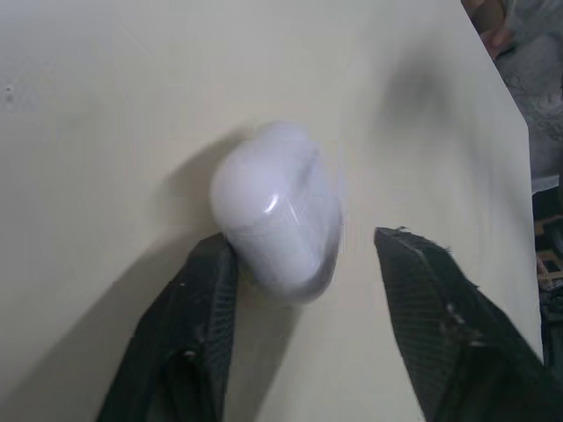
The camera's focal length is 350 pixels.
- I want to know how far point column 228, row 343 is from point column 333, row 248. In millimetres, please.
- The 3D distance between point column 228, row 343 and point column 333, row 248 comes to 36 millimetres.
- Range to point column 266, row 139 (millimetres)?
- Looking through the camera, point column 266, row 139 is about 87 millimetres away.
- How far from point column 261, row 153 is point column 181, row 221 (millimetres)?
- Going straight from point column 181, row 221 to point column 261, row 153 covers 30 millimetres.
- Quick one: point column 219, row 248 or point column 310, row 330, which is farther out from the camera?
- Seen from the camera, of point column 310, row 330 and point column 219, row 248 the further one is point column 310, row 330.
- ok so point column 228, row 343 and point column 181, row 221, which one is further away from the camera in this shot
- Looking at point column 228, row 343 and point column 181, row 221, the one further back is point column 181, row 221.
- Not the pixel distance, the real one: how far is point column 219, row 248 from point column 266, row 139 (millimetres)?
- The distance separating point column 219, row 248 and point column 266, row 139 is roughly 30 millimetres.
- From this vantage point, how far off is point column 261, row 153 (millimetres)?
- The camera is separated from point column 261, row 153 by 81 millimetres.
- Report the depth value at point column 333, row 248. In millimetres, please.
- Point column 333, row 248 is at a depth of 91 millimetres.
